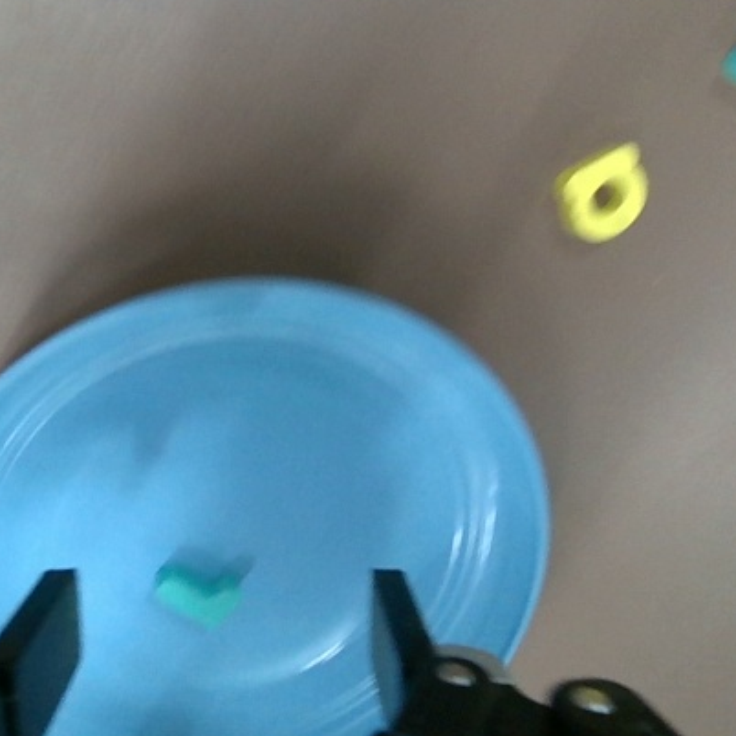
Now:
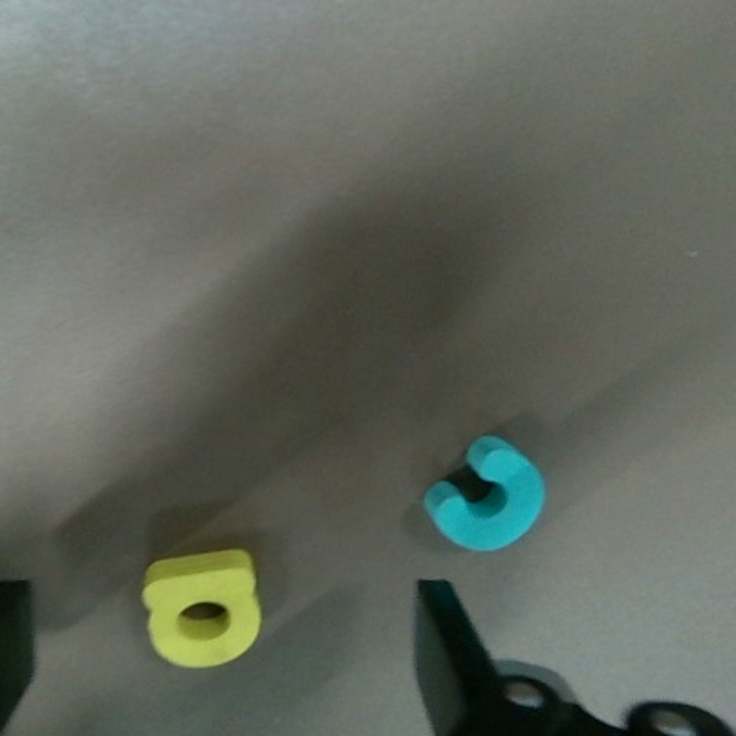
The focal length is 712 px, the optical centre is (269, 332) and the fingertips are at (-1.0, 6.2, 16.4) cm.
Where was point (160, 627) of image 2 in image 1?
[578, 214]
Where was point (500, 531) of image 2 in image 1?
out of view
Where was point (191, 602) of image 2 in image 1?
[596, 186]
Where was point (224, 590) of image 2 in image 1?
[616, 170]
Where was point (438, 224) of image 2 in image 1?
out of view
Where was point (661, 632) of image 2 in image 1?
out of view
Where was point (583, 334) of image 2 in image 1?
out of view
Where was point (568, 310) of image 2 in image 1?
out of view
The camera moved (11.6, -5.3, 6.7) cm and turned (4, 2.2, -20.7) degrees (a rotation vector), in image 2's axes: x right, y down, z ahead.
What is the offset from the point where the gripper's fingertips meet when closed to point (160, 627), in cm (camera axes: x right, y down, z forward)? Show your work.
In image 1: (578, 214)
Lens distortion: small
With the camera's turn undone = (578, 214) rotated by (-4, -2.2, 20.7) degrees = (558, 374)
Shift in x = 558 - 160 = 398 px
Pixels from centre = 558 - 269 = 289 px
Depth = (focal length * move right - pixels from centre * move ahead) / shift = (712 * 11.6 - 289 * 6.7) / 398 = (8259.2 - 1936.3) / 398 = 6322.9 / 398 = 15.9 cm
Right of the camera = (x - centre x) * depth / focal length = (160 - 269) * 15.9 / 712 = -2.4 cm
Down from the camera = (y - centre y) * depth / focal length = (627 - 332) * 15.9 / 712 = 6.6 cm
From the fingertips = (right, down, depth) - fingertips = (-2.4, 6.6, 15.9) - (-1.0, 6.2, 16.4) = (-1.4, 0.4, -0.5) cm
Would the fingertips close on that exact spot? yes
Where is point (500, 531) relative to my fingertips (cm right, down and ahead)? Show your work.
In image 1: out of view, so can't triangulate
Estimated depth: about 15.9 cm
Right of the camera = (x - centre x) * depth / focal length = (500 - 269) * 15.9 / 712 = 5.2 cm
Down from the camera = (y - centre y) * depth / focal length = (531 - 332) * 15.9 / 712 = 4.4 cm
From the fingertips = (right, down, depth) - fingertips = (5.2, 4.4, 15.9) - (-1.0, 6.2, 16.4) = (6.2, -1.8, -0.5) cm
Would the fingertips close on that exact spot? no
